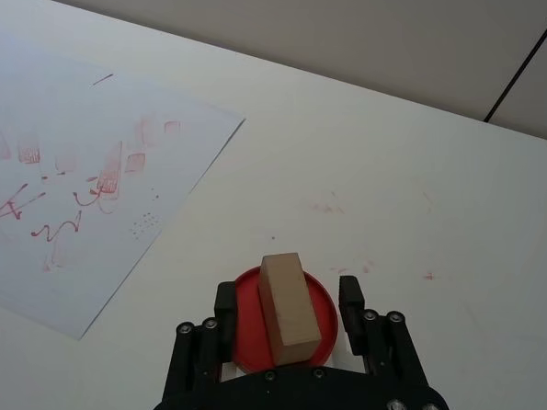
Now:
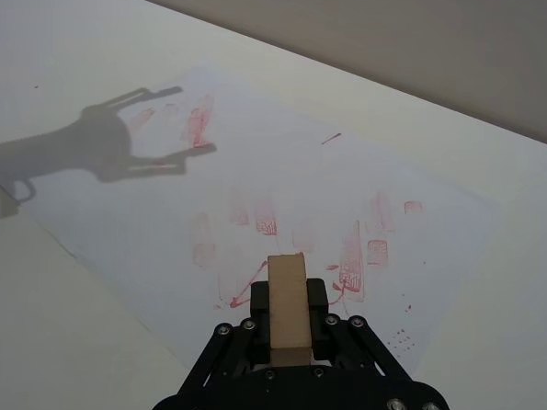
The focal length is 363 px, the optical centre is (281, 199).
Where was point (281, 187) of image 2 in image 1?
[46, 122]
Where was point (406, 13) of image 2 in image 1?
out of view
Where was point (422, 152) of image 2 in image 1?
[185, 82]
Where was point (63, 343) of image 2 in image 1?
out of view
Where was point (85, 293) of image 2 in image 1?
out of view
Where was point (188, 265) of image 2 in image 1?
out of view
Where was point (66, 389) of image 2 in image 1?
out of view
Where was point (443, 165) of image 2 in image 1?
[202, 91]
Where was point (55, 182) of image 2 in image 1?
out of view
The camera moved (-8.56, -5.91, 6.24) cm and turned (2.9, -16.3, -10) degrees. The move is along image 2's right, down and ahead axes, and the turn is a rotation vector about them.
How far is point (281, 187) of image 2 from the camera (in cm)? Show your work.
In image 1: (46, 122)
Lens distortion: small
Corrected for the turn = (46, 122) rotated by (-2.9, 16.3, 10) degrees = (186, 123)
Shift in x = 186 - 281 = -95 px
Pixels from centre = 186 - 281 = -95 px
Depth = (focal length * move right - pixels from centre * move ahead) / shift = (363 * (-8.56) - (-95) * 6.24) / (-95) = (-3107.28 - (-592.8)) / (-95) = -2514.48 / (-95) = 26.5 cm
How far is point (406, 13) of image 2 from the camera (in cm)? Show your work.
In image 1: out of view, so can't triangulate
Depth by eye ≈ 32.7 cm
